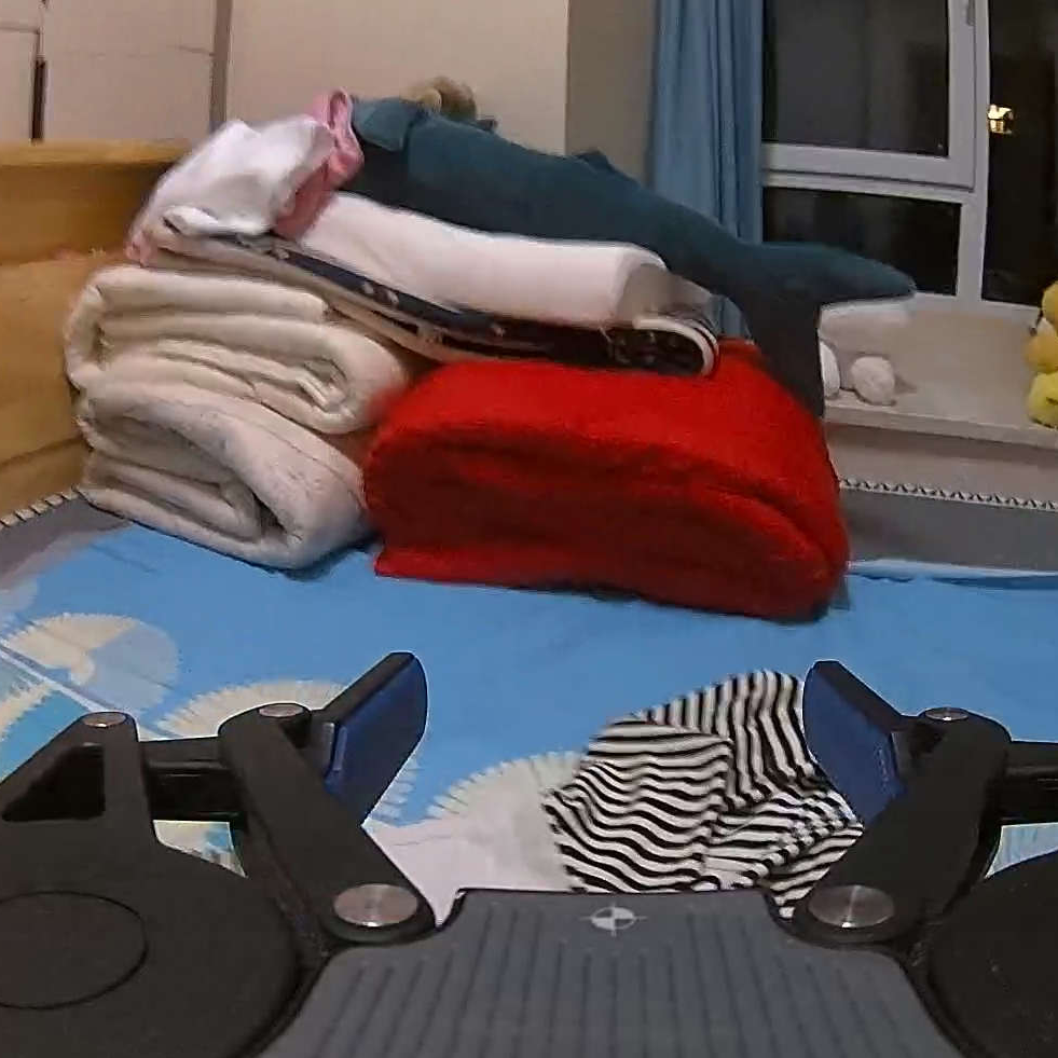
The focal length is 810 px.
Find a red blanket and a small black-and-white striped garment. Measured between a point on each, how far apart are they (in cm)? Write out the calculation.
Red blanket: pixel (686, 491), depth: about 84.7 cm
Small black-and-white striped garment: pixel (710, 787), depth: about 57.9 cm
Gap across the image: about 22.2 cm
Depth gap = 84.7 - 57.9 = 26.8 cm
Distance = sqrt(gap across the image^2 + depth gap^2) = sqrt(22.2^2 + 26.8^2) = 34.8 cm
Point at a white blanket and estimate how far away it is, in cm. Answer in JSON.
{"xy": [273, 344], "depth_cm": 99.5}
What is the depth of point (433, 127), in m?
1.09
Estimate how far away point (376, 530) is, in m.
1.06
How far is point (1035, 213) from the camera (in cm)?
184.8
